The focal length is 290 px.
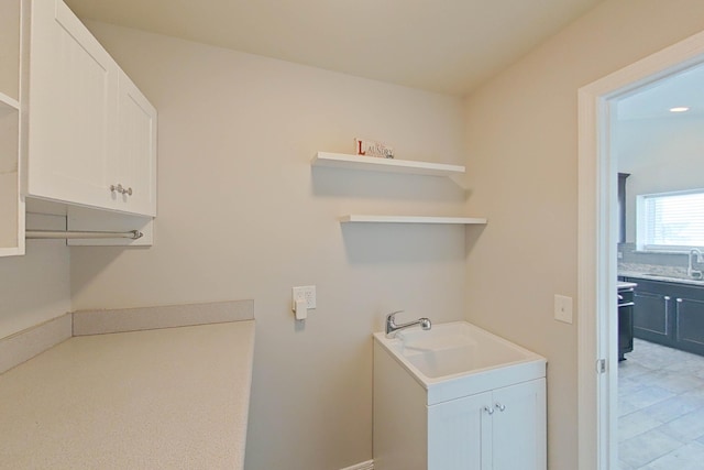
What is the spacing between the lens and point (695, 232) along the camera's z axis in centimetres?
369

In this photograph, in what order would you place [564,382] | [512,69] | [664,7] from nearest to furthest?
[664,7] → [564,382] → [512,69]

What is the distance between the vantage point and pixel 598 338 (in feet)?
4.19

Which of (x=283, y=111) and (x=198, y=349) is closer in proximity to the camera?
(x=198, y=349)

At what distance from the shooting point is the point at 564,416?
1416 mm

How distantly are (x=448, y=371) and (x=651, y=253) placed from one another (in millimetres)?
4288

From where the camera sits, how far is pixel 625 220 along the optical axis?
426 cm

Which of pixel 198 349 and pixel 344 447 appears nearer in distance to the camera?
pixel 198 349

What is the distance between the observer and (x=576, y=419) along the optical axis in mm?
1356

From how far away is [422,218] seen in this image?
1.75m

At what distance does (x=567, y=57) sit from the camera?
1.38 meters

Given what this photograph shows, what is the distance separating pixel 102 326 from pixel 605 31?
2611 mm

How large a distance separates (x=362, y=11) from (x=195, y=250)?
140 cm

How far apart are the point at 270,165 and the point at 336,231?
535mm

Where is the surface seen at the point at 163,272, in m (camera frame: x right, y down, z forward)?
(-0.96, 0.19, 1.48)

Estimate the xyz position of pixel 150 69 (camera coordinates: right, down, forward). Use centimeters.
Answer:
(-101, -83, 146)

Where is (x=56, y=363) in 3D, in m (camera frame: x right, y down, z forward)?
(-1.10, 0.48, 1.09)

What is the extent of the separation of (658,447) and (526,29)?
284 cm

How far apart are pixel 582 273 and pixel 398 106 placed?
1.40 metres

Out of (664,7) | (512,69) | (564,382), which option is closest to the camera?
(664,7)

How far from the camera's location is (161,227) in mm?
1481

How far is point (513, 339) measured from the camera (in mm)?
1699

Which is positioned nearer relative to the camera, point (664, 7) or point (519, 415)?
point (664, 7)
